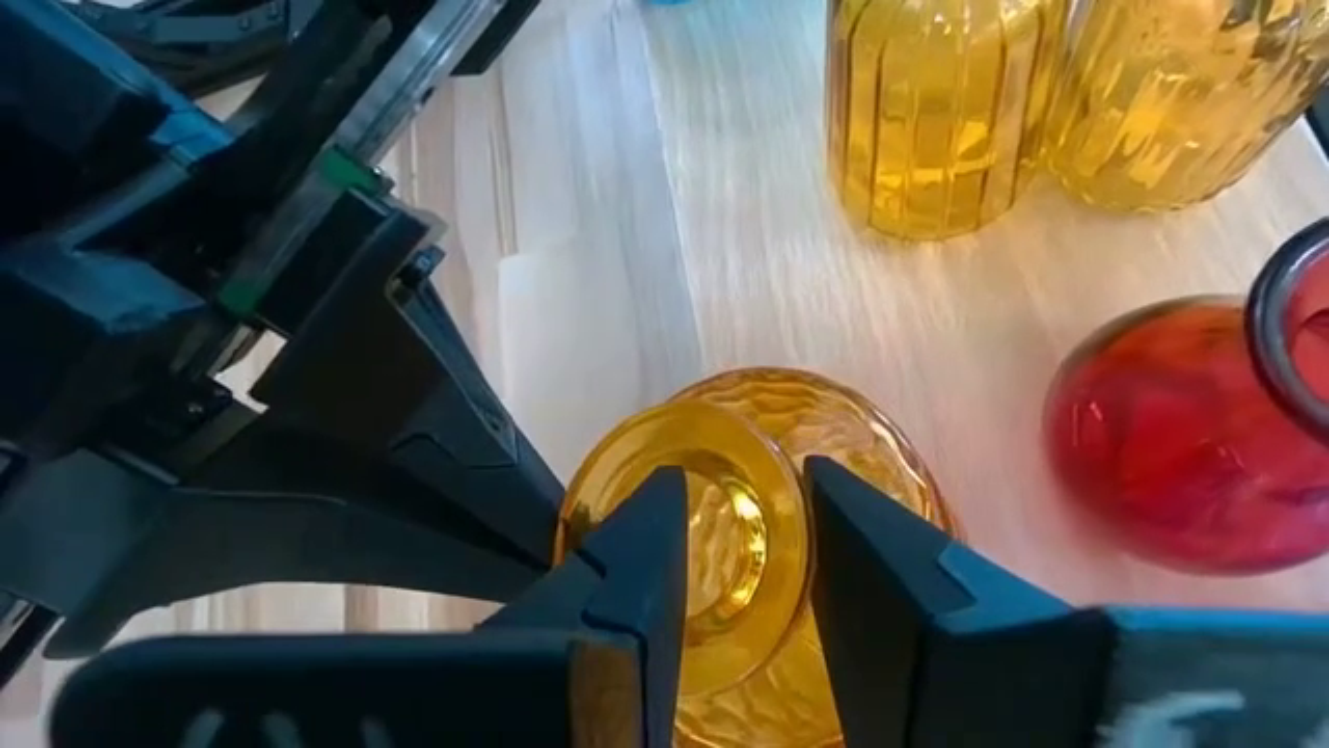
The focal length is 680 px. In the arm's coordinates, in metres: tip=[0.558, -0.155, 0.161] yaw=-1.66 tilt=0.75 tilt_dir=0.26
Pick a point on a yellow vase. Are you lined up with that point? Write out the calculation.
Yellow vase: pixel (754, 439)
Going straight down, the gripper lands at: (744, 488)
Gap right in the picture ≈ 0.005 m
Gap up in the picture ≈ 0.004 m
Picture right, in the arm's axes = (cos(yaw), sin(yaw)) = (cos(-1.66), sin(-1.66)) = (-0.089, -0.996)
Picture up, in the arm's axes = (-sin(yaw), cos(yaw)) = (0.996, -0.089)
Move = gap right * picture right + gap up * picture up = 0.005 * (-0.089, -0.996) + 0.004 * (0.996, -0.089) = (0.004, -0.005) m
New position = tip + move = (0.558, -0.155) + (0.004, -0.005) = (0.562, -0.160) m
Distance to move = sqrt(0.004^2 + (-0.005)^2) = 0.006 m
Lined up (within 0.02 m)? 0.006 < 0.02, so yes
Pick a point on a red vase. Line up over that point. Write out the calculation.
Red vase: pixel (1188, 408)
Going straight down, the gripper lands at: (744, 488)
Gap right in the picture ≈ 0.087 m
Gap up in the picture ≈ 0.024 m
Picture right, in the arm's axes = (cos(yaw), sin(yaw)) = (cos(-1.66), sin(-1.66)) = (-0.089, -0.996)
Picture up, in the arm's axes = (-sin(yaw), cos(yaw)) = (0.996, -0.089)
Move = gap right * picture right + gap up * picture up = 0.087 * (-0.089, -0.996) + 0.024 * (0.996, -0.089) = (0.016, -0.089) m
New position = tip + move = (0.558, -0.155) + (0.016, -0.089) = (0.574, -0.244) m
Distance to move = sqrt(0.016^2 + (-0.089)^2) = 0.090 m
Lined up already (within 0.02 m)? 0.090 >= 0.02, so no
